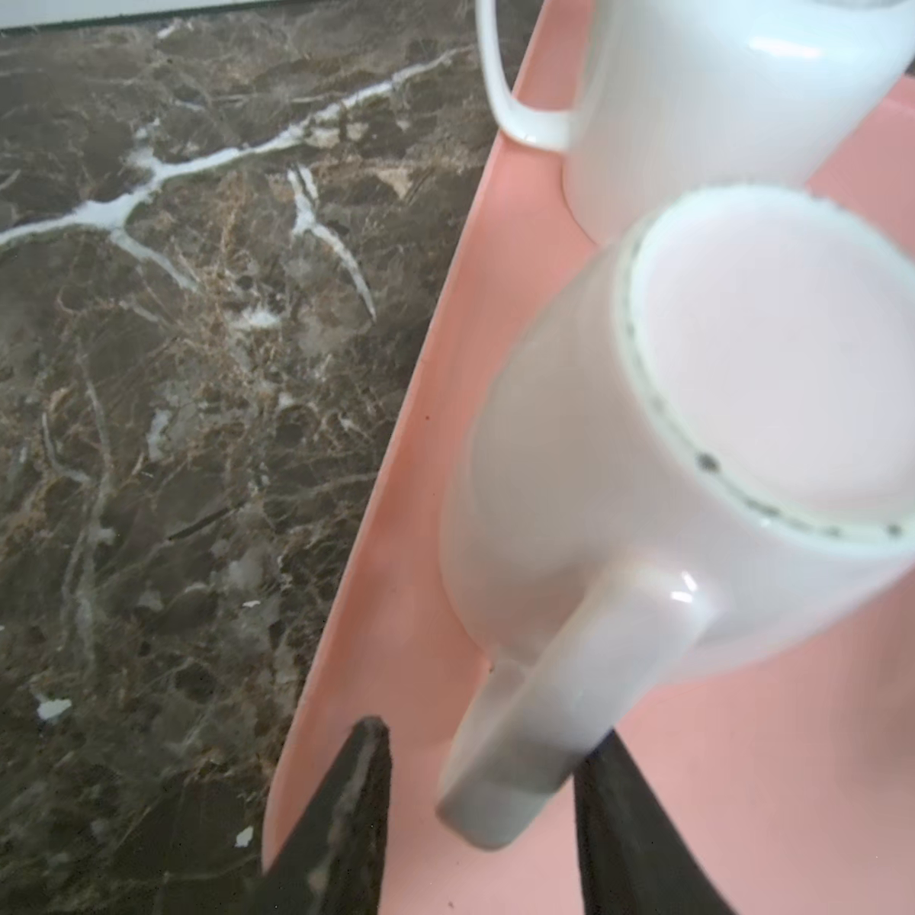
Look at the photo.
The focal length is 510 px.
1. Based on this photo, does the end effector appear right of the white mug at (723,90)? Yes or no?
No
2. Along the gripper's pointing axis, does a displacement of 5 cm leave the fingertips short of the plane level with the white mug at (723,90)? Yes or no?
Yes
